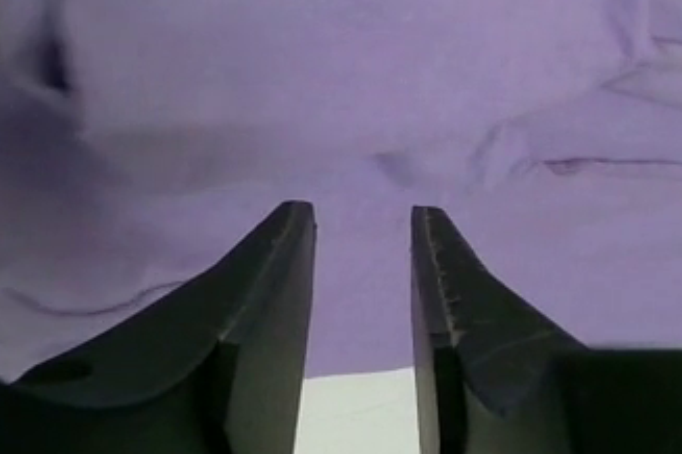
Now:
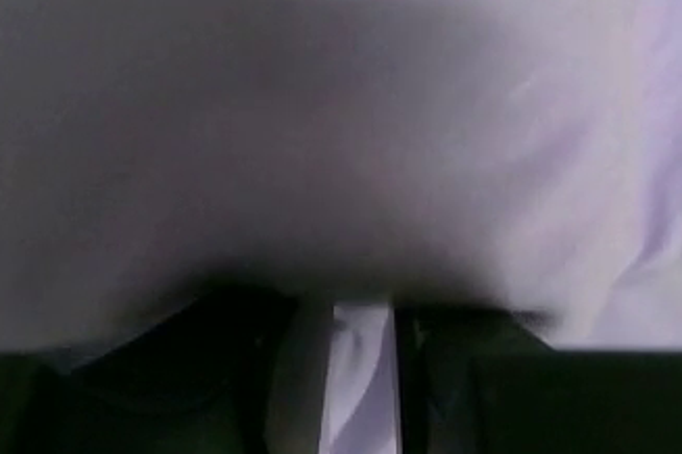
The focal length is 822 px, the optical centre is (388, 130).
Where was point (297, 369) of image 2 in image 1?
on the gripper
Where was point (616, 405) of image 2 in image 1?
on the gripper
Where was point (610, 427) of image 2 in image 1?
on the gripper
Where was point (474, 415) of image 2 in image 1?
on the gripper
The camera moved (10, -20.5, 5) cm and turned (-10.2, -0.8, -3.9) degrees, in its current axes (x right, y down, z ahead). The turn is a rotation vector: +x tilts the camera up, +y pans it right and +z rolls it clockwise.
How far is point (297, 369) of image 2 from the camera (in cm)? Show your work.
In image 1: it moves with the camera, so can't triangulate
Depth by eye ≈ 10.1 cm
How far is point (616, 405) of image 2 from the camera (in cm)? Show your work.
In image 1: it moves with the camera, so can't triangulate
Depth by eye ≈ 3.3 cm
